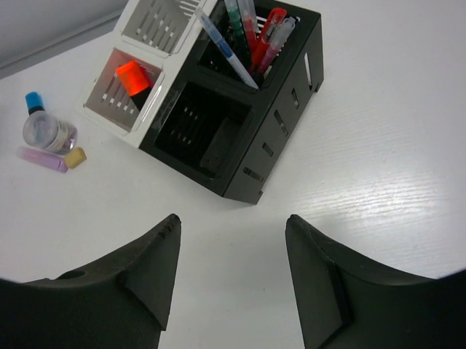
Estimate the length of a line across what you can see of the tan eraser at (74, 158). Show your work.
Physical size ≈ 3.6 cm
Opposite edges: (66, 164), (84, 151)
Apparent size = sqrt((84 - 66)^2 + (164 - 151)^2) = 22 px
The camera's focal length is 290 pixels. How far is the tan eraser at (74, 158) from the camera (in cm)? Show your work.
Distance from the camera = focal length * physical size / apparent size = 290 * 3.6 / 22 = 47.5 cm
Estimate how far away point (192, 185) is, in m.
0.41
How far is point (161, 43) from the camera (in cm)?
37.8
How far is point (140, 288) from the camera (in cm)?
8.7
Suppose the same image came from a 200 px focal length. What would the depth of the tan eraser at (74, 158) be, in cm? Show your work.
Distance from the camera = focal length * physical size / apparent size = 200 * 3.6 / 22 = 32.7 cm
